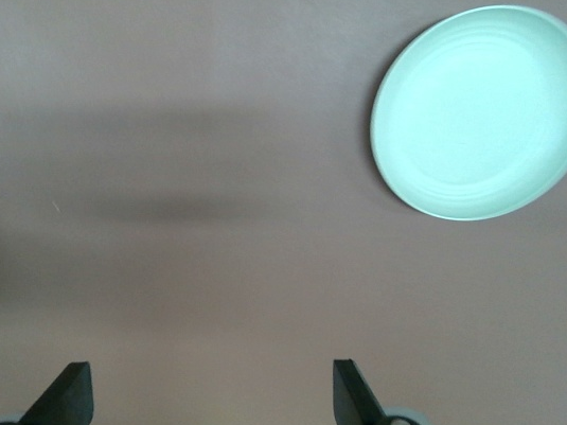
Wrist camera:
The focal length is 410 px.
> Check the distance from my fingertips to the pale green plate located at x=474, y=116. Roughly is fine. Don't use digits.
Forty-four centimetres
